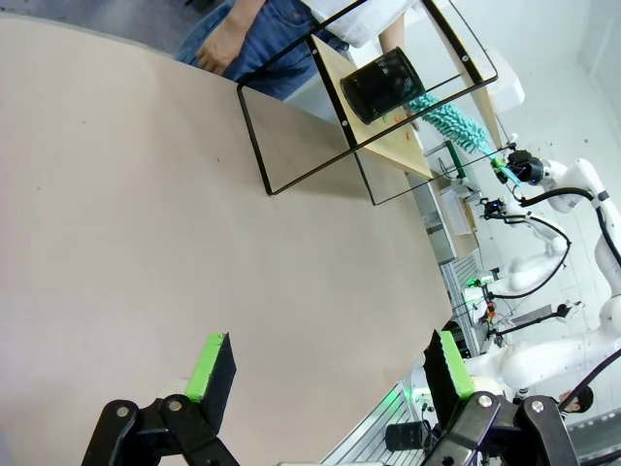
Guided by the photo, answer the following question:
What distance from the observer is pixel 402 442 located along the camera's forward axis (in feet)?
2.81

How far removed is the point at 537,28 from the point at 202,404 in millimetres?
3355

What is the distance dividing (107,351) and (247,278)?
219mm

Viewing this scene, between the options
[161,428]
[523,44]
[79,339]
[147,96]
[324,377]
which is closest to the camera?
[161,428]

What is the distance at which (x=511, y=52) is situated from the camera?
93.86 inches

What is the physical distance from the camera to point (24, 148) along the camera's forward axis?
0.816ft

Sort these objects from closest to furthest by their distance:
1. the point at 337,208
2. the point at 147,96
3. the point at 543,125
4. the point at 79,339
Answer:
the point at 79,339, the point at 147,96, the point at 337,208, the point at 543,125

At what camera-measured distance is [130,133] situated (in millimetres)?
371

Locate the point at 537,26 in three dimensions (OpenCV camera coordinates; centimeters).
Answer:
(183.7, -187.8, 208.0)

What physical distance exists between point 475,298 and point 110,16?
2996mm

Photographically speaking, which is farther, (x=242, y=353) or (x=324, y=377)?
(x=324, y=377)

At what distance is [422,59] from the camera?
217.9 cm

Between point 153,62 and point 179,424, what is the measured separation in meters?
0.54

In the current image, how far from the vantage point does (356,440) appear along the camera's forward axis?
752 millimetres

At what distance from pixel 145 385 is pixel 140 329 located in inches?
2.16

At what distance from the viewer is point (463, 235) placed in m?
2.51

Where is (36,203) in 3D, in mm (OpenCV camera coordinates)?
(-261, -44, 249)

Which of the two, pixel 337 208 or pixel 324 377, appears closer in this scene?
pixel 324 377

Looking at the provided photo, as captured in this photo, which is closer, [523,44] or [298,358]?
[298,358]

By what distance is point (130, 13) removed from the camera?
4.145 feet

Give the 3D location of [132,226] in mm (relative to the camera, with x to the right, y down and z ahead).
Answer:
(-197, -26, 337)

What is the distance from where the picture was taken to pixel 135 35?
1264mm

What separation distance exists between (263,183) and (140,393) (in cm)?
38.6
